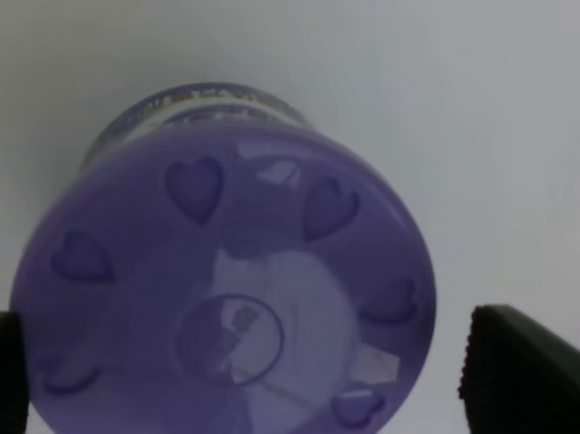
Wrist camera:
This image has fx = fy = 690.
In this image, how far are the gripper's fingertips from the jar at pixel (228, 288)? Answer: 19 millimetres
